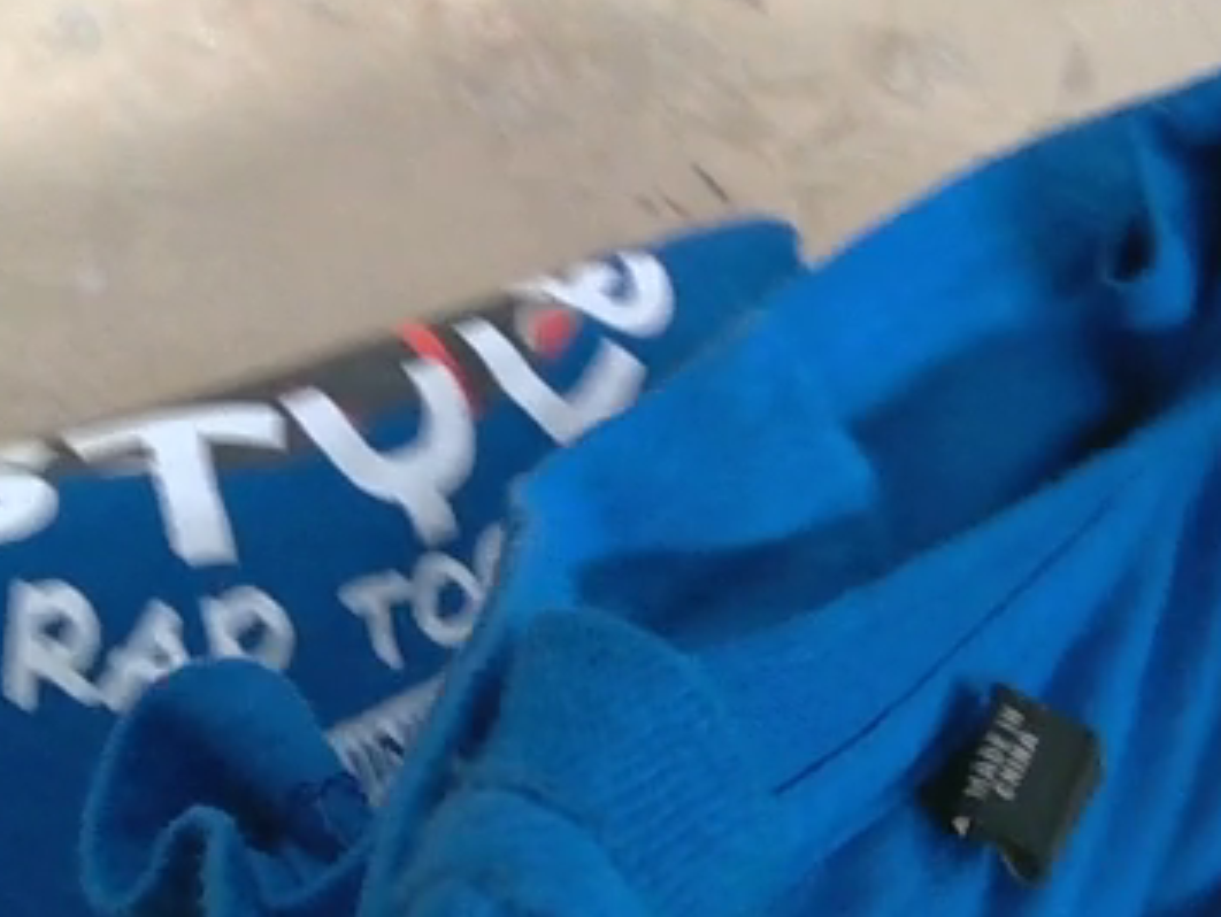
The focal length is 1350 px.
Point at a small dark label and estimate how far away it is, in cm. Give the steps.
Pixel: (1015, 791)
Endpoints: (980, 838), (1064, 716)
Size in pixels = √((1064 - 980)² + (838 - 716)²) = 148 px
Physical size ≈ 1.8 cm
Depth = focal length · physical size / size in pixels = 1350 · 1.8 / 148 = 16.4 cm
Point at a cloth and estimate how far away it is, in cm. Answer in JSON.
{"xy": [1208, 222], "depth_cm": 17.4}
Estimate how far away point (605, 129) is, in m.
0.312
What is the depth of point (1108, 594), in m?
0.173
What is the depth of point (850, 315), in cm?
15.6
